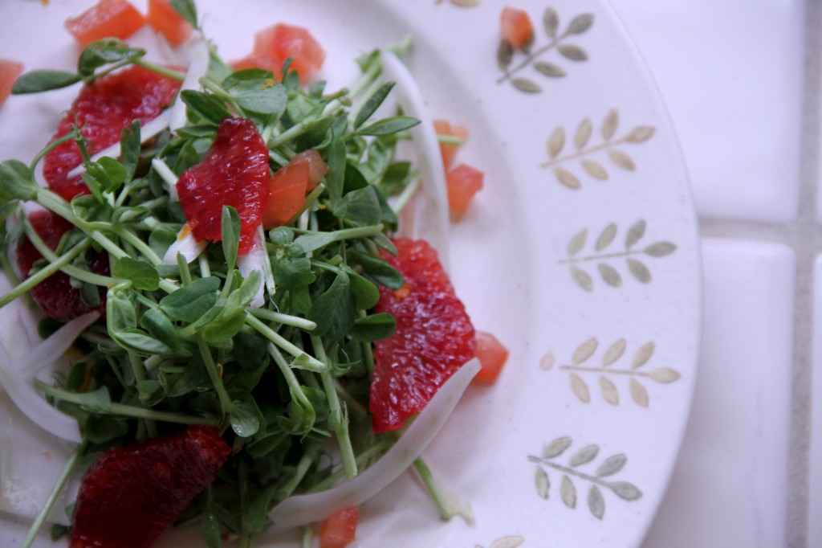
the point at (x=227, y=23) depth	27.3 cm
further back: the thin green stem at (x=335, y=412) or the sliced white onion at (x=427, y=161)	The sliced white onion
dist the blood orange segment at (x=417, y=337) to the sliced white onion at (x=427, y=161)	4.8 cm
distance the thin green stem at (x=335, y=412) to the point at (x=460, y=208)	7.2 cm
